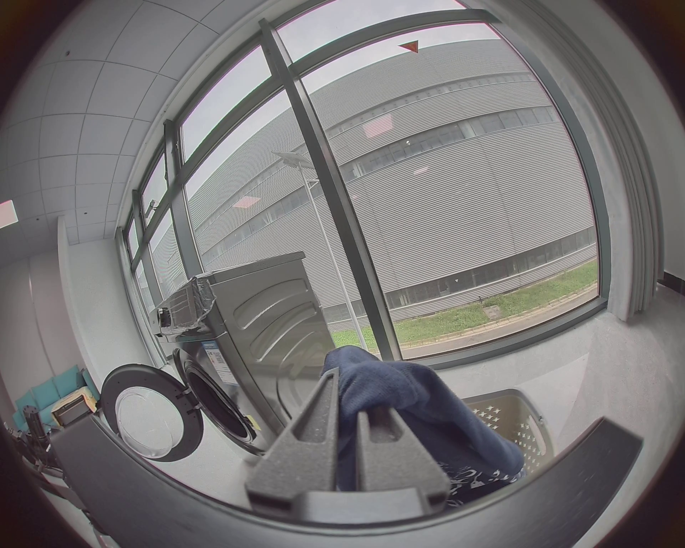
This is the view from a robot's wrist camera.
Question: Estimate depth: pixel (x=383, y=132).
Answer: 29.7 in from the camera.

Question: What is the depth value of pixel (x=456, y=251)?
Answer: It's roughly 32.0 in from the lens.

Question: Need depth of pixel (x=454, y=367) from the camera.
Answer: Looks like 33.9 in.

